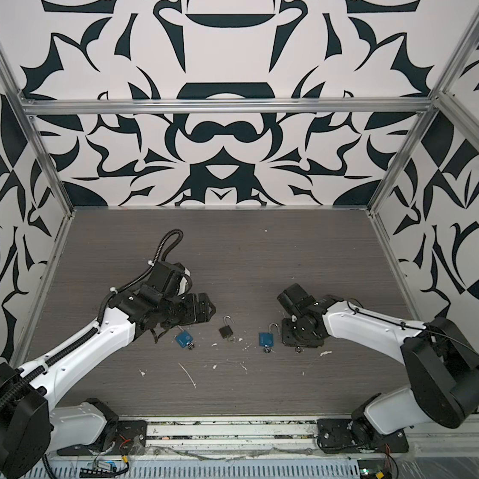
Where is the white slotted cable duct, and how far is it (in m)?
(305, 471), 0.721 m
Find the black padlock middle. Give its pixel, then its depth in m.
(226, 331), 0.926 m
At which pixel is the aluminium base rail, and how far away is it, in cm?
(476, 437), 77.1 cm
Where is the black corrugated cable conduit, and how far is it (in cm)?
(168, 233), 66.0 cm
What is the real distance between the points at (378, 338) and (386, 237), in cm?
81.1
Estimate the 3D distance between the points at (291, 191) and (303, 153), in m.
0.17
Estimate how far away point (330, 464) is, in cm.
72.6
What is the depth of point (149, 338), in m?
0.91
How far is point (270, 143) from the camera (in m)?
1.08
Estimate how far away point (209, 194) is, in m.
1.25
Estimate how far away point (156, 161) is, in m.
1.13
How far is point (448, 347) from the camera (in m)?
0.49
